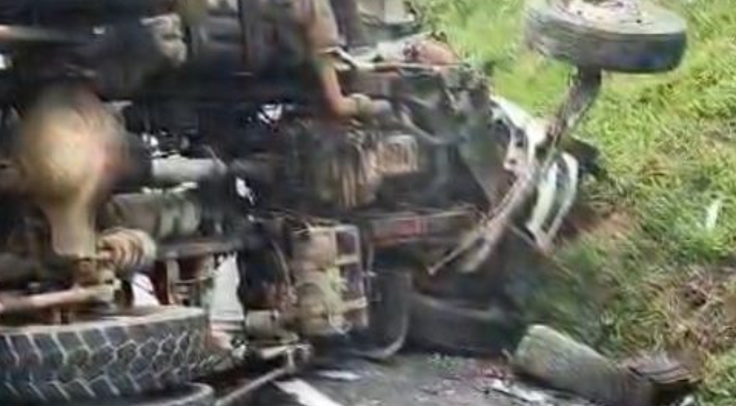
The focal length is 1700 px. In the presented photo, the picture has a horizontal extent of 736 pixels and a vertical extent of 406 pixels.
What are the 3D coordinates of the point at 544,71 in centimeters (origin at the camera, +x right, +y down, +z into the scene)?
(119, -89, 1148)

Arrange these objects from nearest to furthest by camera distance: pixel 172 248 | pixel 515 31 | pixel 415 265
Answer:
pixel 172 248
pixel 415 265
pixel 515 31

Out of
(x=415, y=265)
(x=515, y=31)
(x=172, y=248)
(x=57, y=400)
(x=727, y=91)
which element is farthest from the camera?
(x=515, y=31)

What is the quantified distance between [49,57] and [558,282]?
113 inches

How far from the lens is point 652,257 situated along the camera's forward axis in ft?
23.3

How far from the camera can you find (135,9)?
16.1 feet

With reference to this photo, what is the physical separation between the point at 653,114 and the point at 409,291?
2.54 m

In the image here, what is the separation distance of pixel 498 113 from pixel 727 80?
1.67m

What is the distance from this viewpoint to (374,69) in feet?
22.1

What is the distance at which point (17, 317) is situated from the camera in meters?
4.83

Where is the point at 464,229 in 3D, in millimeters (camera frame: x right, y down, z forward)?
(403, 112, 7090)

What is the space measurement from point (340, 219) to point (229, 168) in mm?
560

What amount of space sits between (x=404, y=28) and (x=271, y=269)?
6.00ft

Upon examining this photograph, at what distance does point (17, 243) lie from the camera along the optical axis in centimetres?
514

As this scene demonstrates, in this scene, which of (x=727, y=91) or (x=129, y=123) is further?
(x=727, y=91)

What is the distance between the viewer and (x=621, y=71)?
7.00 metres

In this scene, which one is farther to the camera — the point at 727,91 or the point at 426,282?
the point at 727,91

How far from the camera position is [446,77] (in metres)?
7.21

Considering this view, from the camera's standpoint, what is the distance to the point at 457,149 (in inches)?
285

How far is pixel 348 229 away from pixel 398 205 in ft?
2.03

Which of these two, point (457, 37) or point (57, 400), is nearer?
point (57, 400)

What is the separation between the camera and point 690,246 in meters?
6.93

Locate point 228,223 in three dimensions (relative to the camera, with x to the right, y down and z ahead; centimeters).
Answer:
(-51, 8, 627)
